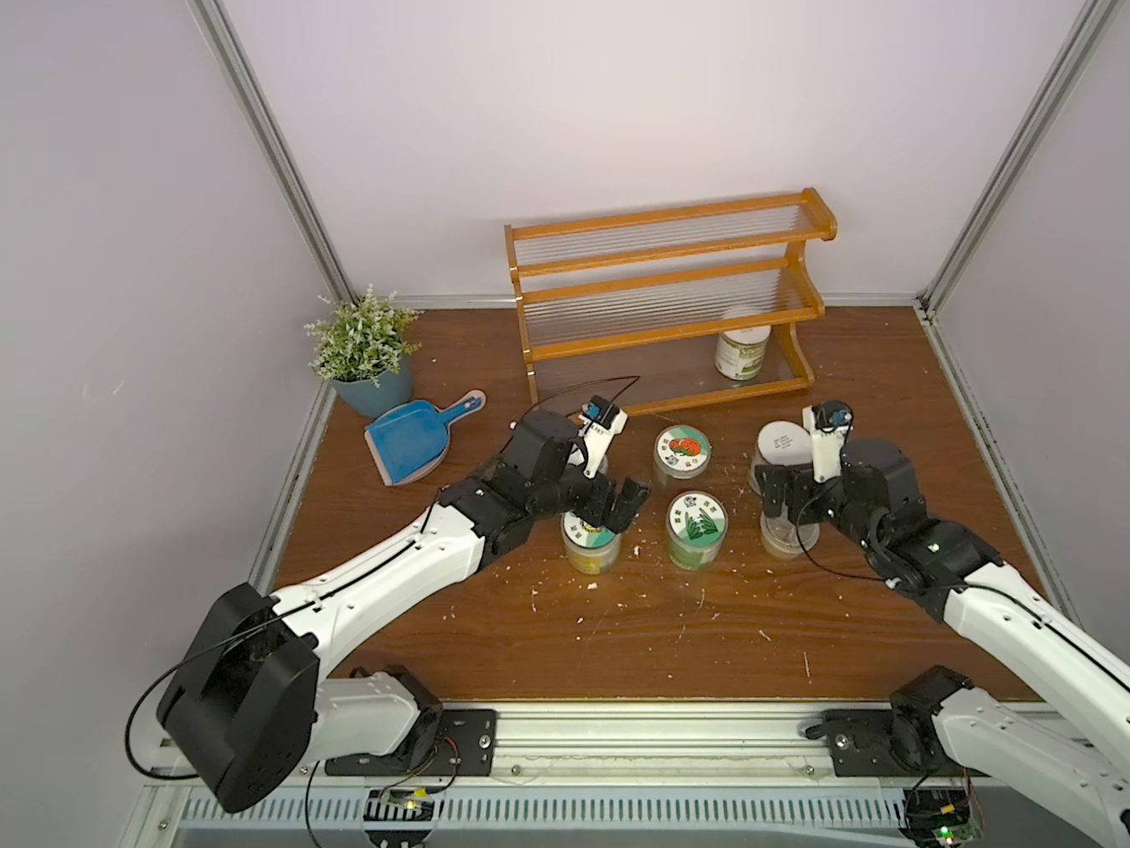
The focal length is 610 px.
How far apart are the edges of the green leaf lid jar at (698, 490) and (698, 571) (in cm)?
11.2
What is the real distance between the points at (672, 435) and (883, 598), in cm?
37.1
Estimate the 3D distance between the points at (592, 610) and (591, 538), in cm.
11.0
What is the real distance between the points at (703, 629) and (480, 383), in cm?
55.9
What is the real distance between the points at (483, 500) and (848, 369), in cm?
77.2
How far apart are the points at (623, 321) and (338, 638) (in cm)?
64.3
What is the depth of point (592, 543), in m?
0.827
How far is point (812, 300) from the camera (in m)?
1.007
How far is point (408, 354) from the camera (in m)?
1.000
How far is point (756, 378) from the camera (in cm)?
109.3
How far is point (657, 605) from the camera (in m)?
0.856
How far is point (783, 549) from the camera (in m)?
0.855
